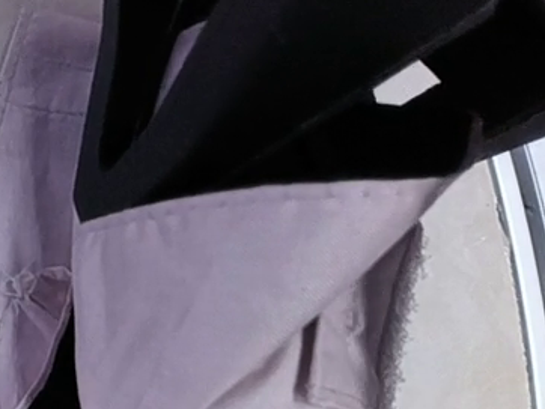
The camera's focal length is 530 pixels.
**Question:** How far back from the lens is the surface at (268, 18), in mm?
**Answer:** 51mm

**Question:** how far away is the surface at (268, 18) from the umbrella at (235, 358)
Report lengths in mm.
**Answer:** 39mm

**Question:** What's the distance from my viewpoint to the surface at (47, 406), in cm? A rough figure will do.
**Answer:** 10cm

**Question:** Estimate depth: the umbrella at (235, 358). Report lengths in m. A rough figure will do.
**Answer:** 0.06m

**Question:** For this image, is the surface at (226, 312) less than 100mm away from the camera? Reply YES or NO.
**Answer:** YES

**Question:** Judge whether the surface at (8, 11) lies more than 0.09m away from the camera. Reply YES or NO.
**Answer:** YES

